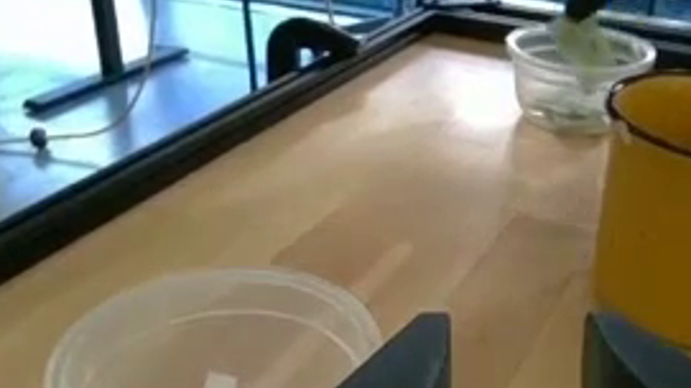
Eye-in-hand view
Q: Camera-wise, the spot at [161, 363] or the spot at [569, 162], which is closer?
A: The spot at [161, 363] is closest.
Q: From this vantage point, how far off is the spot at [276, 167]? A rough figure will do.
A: I'd say 21 inches.
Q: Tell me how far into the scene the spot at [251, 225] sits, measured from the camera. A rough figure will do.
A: Close to 18 inches.
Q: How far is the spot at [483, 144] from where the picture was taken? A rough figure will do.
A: It's roughly 22 inches from the lens.
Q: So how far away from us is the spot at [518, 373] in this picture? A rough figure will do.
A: Its depth is about 14 inches.
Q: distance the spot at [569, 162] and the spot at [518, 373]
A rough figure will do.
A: It's about 9 inches.
